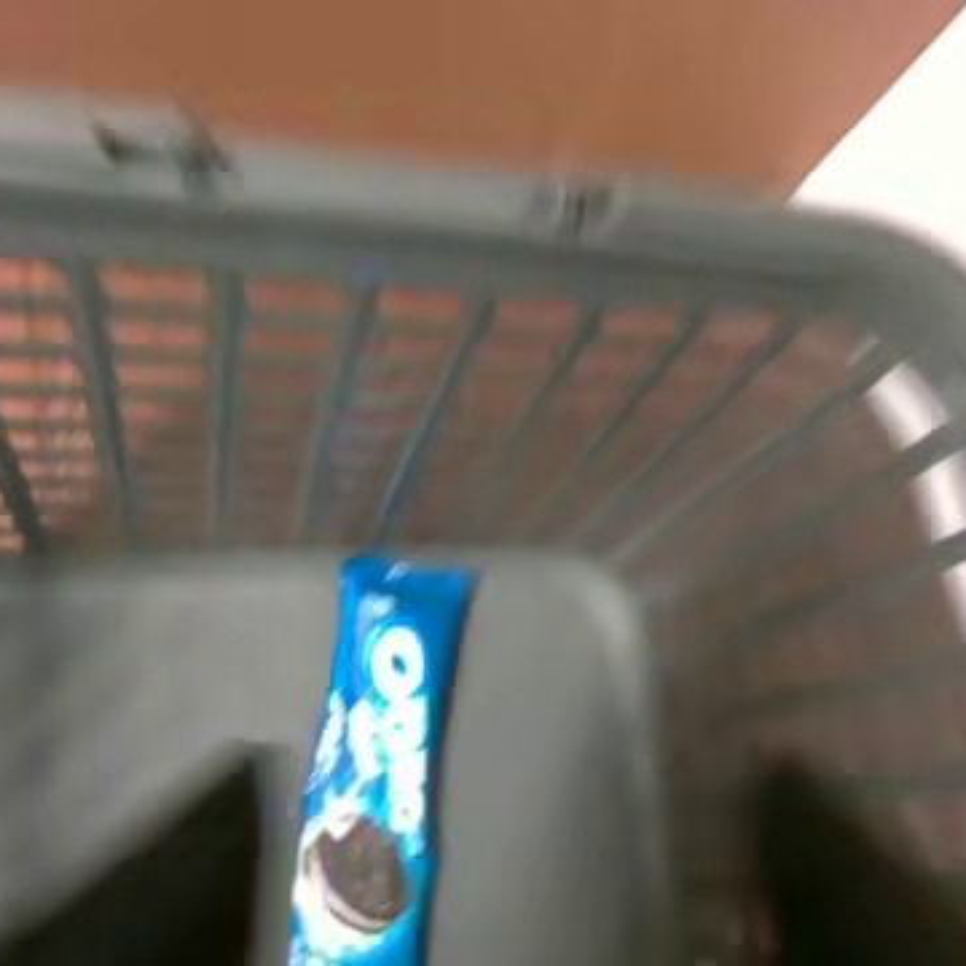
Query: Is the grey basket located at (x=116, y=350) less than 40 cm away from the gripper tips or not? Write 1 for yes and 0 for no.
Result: 1
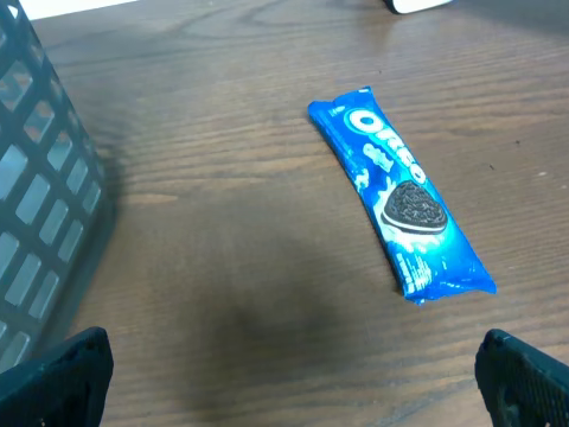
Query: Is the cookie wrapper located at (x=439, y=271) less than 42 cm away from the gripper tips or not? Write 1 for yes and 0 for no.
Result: 1
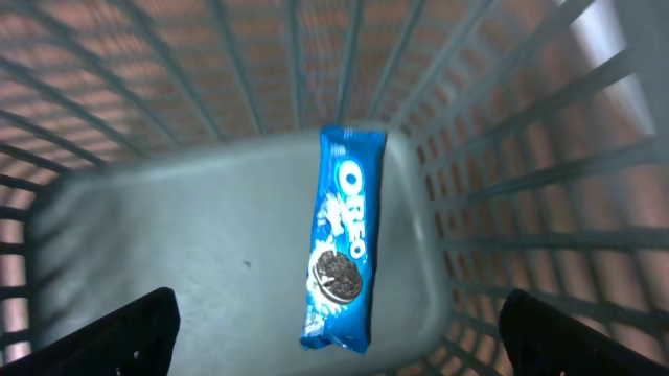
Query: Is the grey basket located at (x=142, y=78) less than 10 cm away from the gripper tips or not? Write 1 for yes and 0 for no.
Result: 0
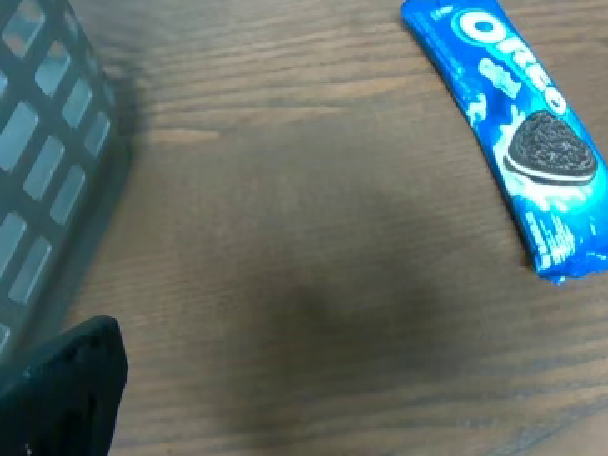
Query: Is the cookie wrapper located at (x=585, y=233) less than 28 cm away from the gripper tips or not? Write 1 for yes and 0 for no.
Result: 1
